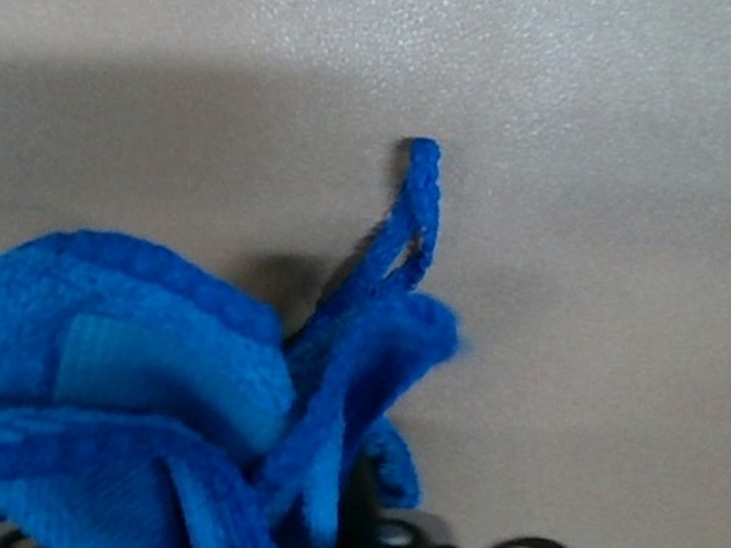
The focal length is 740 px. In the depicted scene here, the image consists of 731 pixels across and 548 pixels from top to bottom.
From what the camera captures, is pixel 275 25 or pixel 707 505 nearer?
pixel 275 25

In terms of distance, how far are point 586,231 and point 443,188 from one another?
0.031 meters

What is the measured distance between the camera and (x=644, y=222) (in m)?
0.155

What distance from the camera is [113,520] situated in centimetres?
9.6

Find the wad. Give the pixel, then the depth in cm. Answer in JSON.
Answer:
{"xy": [123, 396], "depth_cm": 9.6}

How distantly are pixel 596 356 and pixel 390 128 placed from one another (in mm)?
65

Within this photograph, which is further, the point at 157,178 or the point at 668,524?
the point at 668,524

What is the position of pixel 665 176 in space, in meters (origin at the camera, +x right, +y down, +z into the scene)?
(0.059, -0.020, 0.153)

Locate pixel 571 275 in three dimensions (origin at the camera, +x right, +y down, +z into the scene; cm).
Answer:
(4.1, 0.0, 15.6)

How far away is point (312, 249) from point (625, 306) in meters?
0.065

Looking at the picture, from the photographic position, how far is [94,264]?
9.3 centimetres

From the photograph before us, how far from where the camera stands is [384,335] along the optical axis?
0.130 meters

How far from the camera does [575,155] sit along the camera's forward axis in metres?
0.149

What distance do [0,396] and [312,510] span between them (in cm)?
4.7

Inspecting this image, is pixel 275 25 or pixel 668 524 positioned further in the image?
pixel 668 524

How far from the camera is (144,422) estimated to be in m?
0.095

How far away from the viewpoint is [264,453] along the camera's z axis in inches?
4.21

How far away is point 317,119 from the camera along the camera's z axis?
0.140 meters
